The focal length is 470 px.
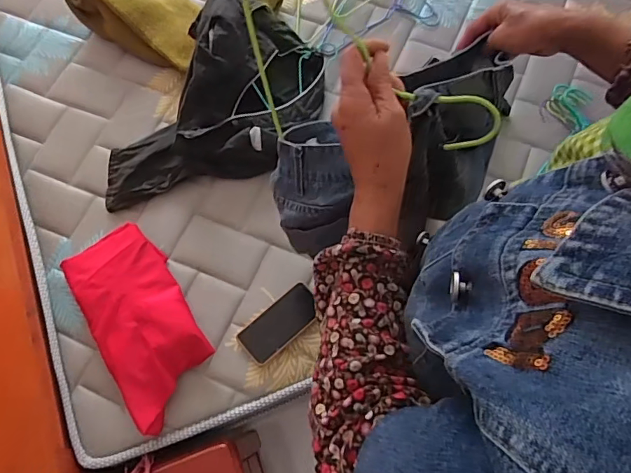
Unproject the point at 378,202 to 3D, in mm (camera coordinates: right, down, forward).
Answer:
(52, -28, 390)

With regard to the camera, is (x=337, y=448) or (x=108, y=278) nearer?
(x=337, y=448)

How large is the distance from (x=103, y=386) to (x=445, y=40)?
1040 mm

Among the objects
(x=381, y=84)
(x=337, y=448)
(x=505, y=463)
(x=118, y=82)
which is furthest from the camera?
(x=118, y=82)

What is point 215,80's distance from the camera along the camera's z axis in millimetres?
950

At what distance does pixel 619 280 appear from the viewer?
155 millimetres

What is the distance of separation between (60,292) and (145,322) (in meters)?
0.207

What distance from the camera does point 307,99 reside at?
3.260ft

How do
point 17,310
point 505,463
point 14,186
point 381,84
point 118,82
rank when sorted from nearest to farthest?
1. point 505,463
2. point 381,84
3. point 17,310
4. point 14,186
5. point 118,82

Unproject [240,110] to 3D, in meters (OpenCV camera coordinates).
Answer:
(-0.152, -0.257, 0.957)

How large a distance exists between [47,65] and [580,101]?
1197mm

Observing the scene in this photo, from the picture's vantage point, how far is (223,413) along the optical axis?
82.8 cm

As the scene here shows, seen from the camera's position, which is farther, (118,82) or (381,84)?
(118,82)

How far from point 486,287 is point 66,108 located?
1062 millimetres

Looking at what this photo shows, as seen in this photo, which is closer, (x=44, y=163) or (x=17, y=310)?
(x=17, y=310)

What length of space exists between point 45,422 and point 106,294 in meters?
0.224

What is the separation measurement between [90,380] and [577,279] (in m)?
0.891

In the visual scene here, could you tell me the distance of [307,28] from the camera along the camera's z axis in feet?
3.626

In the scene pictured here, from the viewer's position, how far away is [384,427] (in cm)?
29.0

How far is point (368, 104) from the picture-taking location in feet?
1.233

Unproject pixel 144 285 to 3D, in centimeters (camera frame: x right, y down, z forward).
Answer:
(-31.1, 8.8, 85.5)

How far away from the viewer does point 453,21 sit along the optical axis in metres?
1.124

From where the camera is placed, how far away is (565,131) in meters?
1.011
